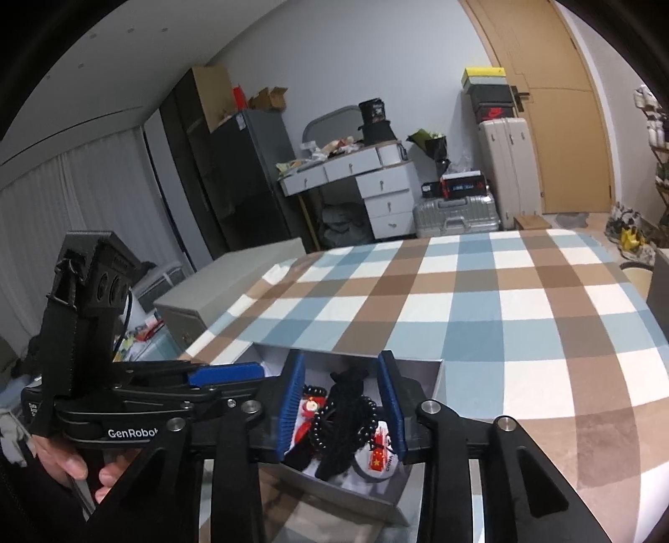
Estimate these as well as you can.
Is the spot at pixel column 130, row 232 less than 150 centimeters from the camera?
no
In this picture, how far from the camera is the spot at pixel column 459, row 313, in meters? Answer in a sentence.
From the lens, the spot at pixel column 459, row 313 is about 0.281 meters away.
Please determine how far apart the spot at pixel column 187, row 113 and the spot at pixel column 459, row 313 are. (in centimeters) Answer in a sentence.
The spot at pixel column 187, row 113 and the spot at pixel column 459, row 313 are 292.3 centimeters apart.
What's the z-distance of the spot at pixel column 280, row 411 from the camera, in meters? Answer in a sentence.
The z-distance from the camera to the spot at pixel column 280, row 411 is 0.076 meters.
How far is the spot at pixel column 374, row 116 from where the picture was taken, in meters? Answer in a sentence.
The depth of the spot at pixel column 374, row 116 is 1.352 meters.
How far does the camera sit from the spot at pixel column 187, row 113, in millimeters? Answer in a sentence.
Measured from the camera, the spot at pixel column 187, row 113 is 1795 millimeters away.
